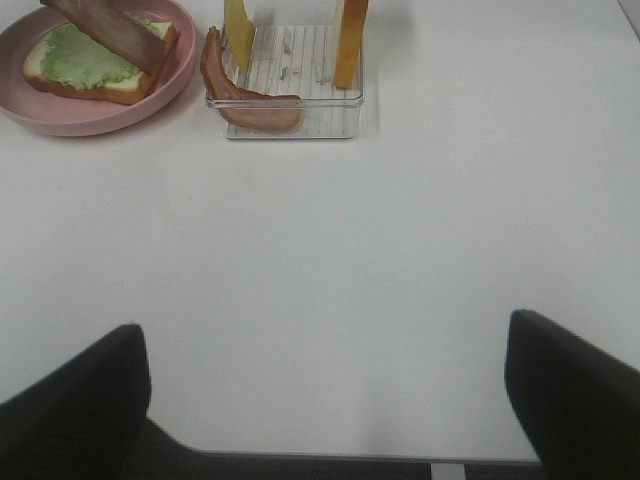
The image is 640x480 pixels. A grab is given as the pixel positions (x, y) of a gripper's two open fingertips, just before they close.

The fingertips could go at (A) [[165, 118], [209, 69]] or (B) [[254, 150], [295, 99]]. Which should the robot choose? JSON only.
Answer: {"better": "B", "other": "finger_hits_object"}

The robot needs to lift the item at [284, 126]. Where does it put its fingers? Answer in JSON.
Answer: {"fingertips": [[211, 137], [255, 86]]}

